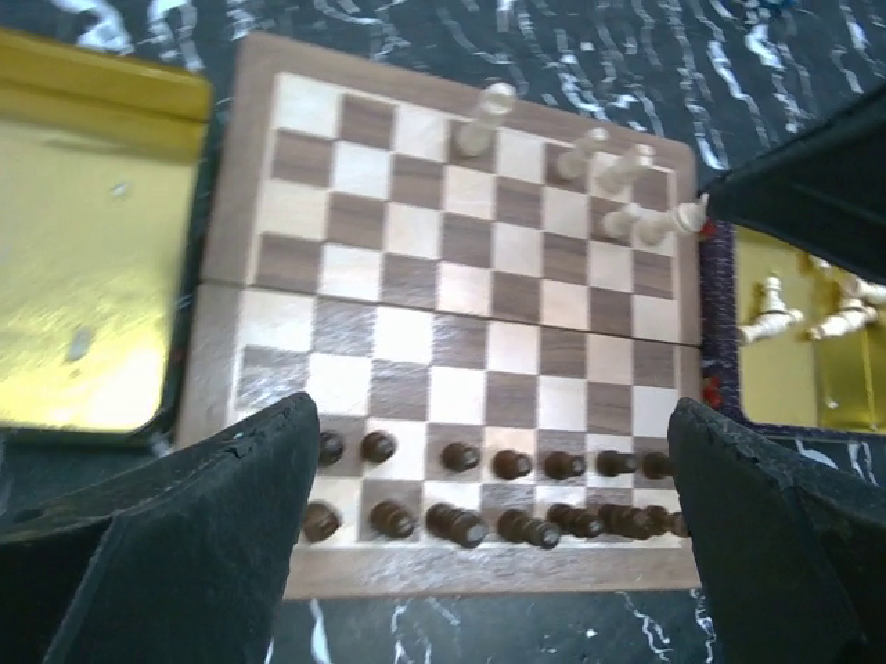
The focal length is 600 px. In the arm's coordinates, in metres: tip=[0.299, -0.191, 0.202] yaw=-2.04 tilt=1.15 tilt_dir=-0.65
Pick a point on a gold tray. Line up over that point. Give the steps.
Gold tray: at (65, 127)
Spot straight below the gripper: (383, 443)
Error right in the picture ≈ -0.158 m
Error up in the picture ≈ 0.153 m
Picture right, in the arm's axes = (cos(yaw), sin(yaw)) = (cos(-2.04), sin(-2.04)) = (-0.452, -0.892)
Picture up, in the arm's axes = (-sin(yaw), cos(yaw)) = (0.892, -0.452)
Move = error right × picture right + error up × picture up = -0.158 × (-0.452, -0.892) + 0.153 × (0.892, -0.452) = (0.208, 0.072) m
Target = tip + move = (0.299, -0.191) + (0.208, 0.072) = (0.507, -0.119) m
Distance to move = √(0.208² + 0.072²) = 0.220 m
Lined up before the move (within 0.02 m)? 0.220 ≥ 0.02, so no
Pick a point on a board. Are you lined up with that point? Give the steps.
Board: at (420, 291)
Spot straight below the gripper: (383, 443)
Error right in the picture ≈ 0.019 m
Error up in the picture ≈ 0.082 m
Picture right, in the arm's axes = (cos(yaw), sin(yaw)) = (cos(-2.04), sin(-2.04)) = (-0.452, -0.892)
Picture up, in the arm's axes = (-sin(yaw), cos(yaw)) = (0.892, -0.452)
Move = error right × picture right + error up × picture up = 0.019 × (-0.452, -0.892) + 0.082 × (0.892, -0.452) = (0.065, -0.054) m
Target = tip + move = (0.299, -0.191) + (0.065, -0.054) = (0.364, -0.245) m
Distance to move = √(0.065² + (-0.054)²) = 0.085 m
Lined up (within 0.02 m)? 0.085 ≥ 0.02, so no
